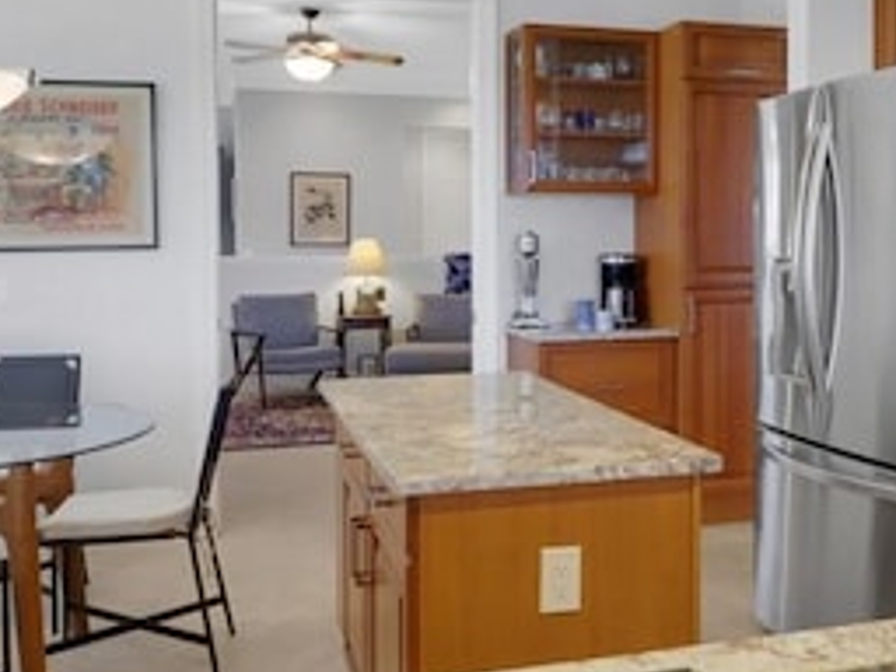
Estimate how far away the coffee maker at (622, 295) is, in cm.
481.2
